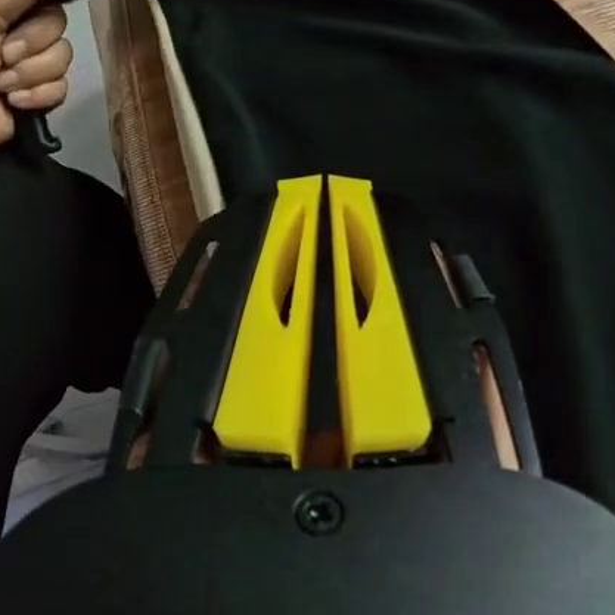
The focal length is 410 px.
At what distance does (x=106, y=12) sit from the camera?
309mm

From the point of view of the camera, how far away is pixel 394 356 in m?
0.075

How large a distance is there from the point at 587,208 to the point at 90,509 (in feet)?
0.900

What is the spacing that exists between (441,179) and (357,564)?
0.744 ft

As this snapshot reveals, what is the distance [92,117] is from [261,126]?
1.222 m

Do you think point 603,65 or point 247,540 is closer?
point 247,540

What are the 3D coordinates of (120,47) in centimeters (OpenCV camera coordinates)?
(-17.5, -22.2, 29.6)

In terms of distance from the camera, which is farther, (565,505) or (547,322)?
(547,322)

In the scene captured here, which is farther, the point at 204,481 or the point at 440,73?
the point at 440,73

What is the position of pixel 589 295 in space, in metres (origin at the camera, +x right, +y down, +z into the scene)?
(0.165, 0.002, 0.210)

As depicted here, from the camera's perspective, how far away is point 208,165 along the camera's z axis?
0.787 feet

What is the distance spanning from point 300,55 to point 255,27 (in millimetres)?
49

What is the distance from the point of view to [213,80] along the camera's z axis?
0.252 m

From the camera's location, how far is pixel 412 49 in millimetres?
243

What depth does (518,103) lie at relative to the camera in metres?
0.225

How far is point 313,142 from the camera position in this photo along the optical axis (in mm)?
246

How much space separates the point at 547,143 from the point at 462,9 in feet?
0.411

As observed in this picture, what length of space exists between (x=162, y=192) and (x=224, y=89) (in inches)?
3.34

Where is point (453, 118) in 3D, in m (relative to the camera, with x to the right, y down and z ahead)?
(0.095, -0.118, 0.233)

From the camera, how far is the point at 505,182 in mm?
224

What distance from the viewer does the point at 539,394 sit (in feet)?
0.691
